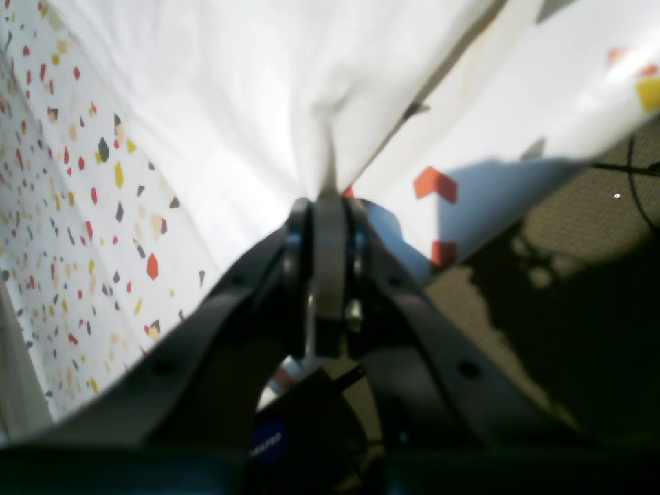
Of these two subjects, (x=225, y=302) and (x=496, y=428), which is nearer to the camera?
(x=496, y=428)

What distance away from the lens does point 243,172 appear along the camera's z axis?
15.6cm

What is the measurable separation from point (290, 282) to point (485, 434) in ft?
0.172

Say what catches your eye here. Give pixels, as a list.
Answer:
- floor (599,310)

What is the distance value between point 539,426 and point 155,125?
0.198 metres

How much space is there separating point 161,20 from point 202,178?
8.5 cm

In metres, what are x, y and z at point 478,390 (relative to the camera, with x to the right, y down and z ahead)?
(0.024, 0.023, 0.060)

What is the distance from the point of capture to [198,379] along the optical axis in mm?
61

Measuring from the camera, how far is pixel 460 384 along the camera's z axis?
0.061 m

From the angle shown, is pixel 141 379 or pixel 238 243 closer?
pixel 141 379

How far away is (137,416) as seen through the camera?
5.3 cm

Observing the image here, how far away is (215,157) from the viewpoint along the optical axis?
164mm

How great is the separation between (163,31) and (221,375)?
0.598 feet

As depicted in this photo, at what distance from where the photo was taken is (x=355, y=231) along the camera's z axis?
0.102 metres

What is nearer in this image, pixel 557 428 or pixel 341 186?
pixel 557 428

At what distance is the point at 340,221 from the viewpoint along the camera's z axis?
10.1 cm

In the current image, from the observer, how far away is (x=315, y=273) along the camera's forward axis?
0.094m

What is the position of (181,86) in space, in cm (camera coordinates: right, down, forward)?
(-7.0, -7.6, 17.5)
